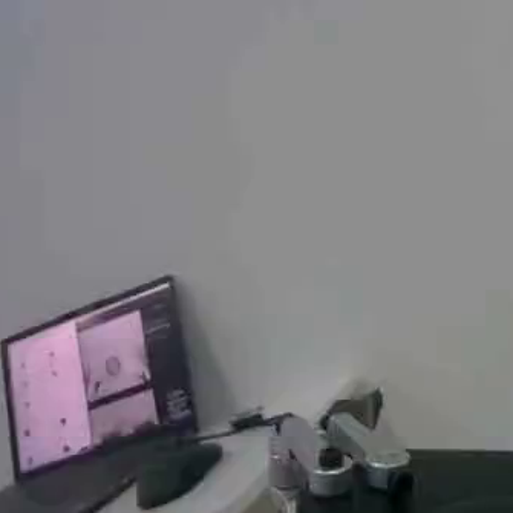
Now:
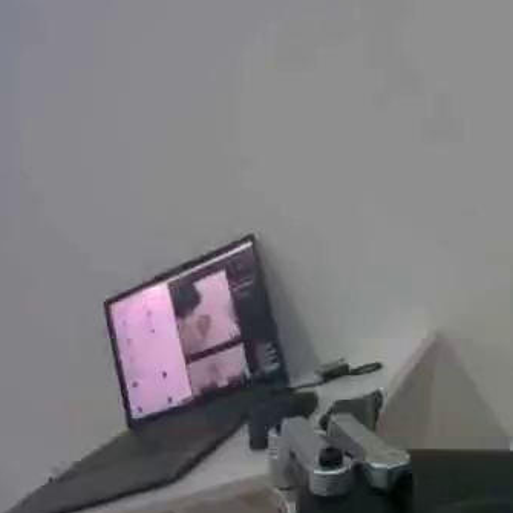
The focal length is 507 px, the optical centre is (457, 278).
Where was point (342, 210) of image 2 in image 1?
[266, 254]
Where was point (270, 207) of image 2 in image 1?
[192, 248]
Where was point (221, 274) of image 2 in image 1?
[135, 315]
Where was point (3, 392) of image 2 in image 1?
out of view
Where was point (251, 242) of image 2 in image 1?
[170, 283]
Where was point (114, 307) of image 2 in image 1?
[12, 346]
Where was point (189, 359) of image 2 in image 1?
[92, 404]
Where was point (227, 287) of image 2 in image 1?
[141, 328]
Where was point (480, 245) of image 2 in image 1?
[404, 295]
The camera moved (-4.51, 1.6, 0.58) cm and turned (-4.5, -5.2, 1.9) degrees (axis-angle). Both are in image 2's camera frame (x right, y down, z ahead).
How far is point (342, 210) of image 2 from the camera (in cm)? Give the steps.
Same point in image 1: (266, 254)
Lens distortion: small
Without the rotation = (266, 254) rotated by (4.5, 5.2, -1.9) degrees = (315, 221)
Disparity in x = 315 - 342 = -27 px
Pixels from centre = 315 - 457 = -142 px
Depth = (focal length * move right - pixels from centre * move ahead) / disparity = (507 * (-4.51) - (-142) * 0.58) / (-27) = (-2286.57 - (-82.36)) / (-27) = -2204.21 / (-27) = 81.6 cm
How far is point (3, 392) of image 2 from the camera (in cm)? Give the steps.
Same point in image 1: out of view, so can't triangulate
Depth by eye ≈ 111.4 cm
